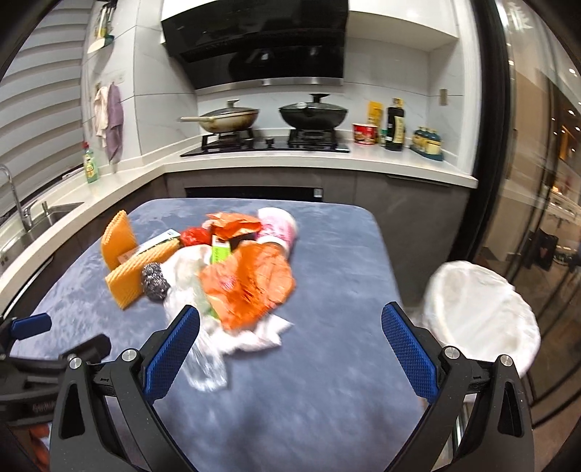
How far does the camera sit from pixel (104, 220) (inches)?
Roughly 21.7 in

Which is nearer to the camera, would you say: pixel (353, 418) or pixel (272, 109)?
Pixel (353, 418)

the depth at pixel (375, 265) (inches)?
Roughly 14.3 in

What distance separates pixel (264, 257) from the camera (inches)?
Roughly 11.7 in

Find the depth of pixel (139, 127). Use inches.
Roughly 29.6 in

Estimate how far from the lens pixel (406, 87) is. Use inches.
Roughly 37.5 in

